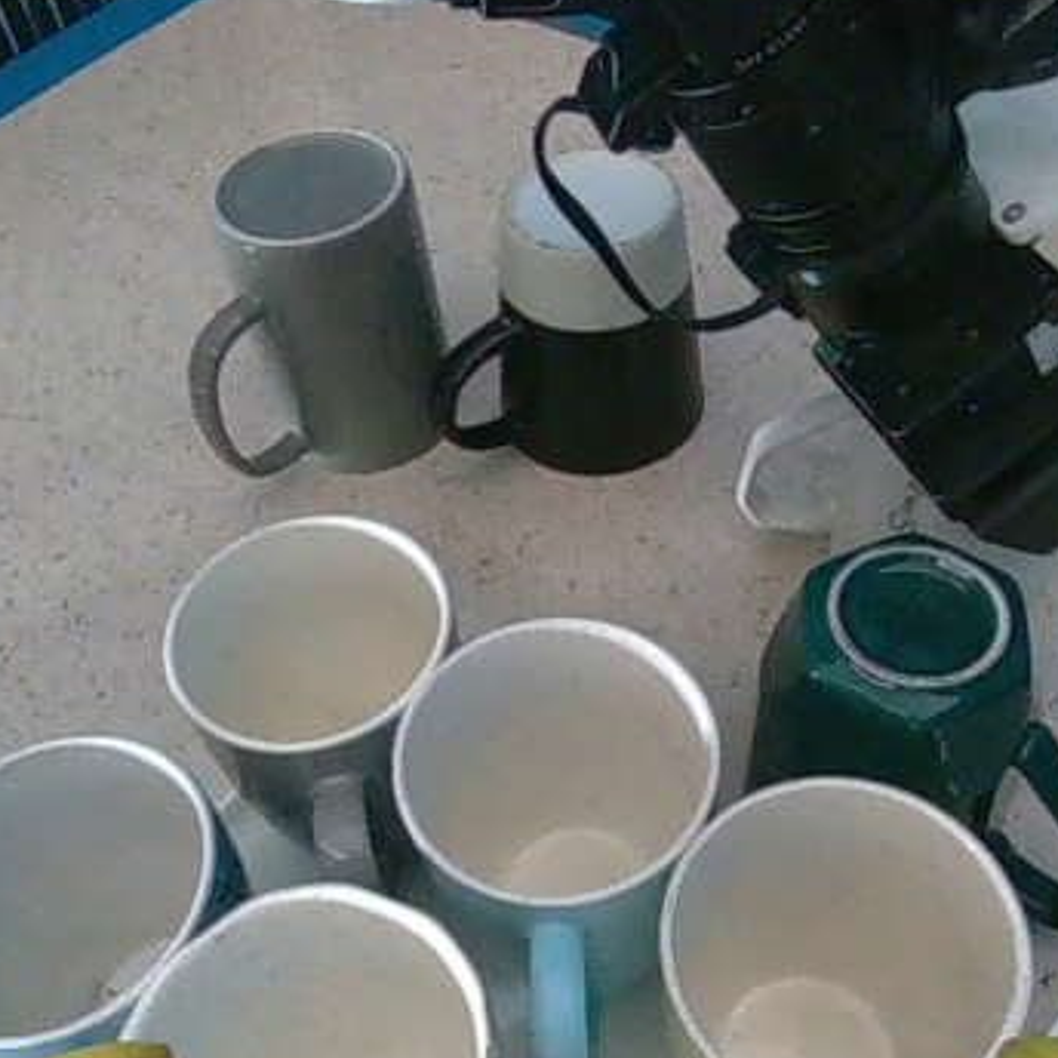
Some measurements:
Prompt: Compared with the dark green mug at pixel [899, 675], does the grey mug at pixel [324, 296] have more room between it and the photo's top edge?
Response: no

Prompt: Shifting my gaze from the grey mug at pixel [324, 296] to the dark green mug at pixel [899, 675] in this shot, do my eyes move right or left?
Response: right

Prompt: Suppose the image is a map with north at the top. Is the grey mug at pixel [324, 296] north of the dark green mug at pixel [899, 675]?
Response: yes

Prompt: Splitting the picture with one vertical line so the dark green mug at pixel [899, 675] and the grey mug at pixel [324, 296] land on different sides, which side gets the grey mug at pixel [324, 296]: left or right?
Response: left

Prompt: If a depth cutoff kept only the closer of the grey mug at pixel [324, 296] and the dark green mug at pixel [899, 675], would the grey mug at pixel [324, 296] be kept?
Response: no

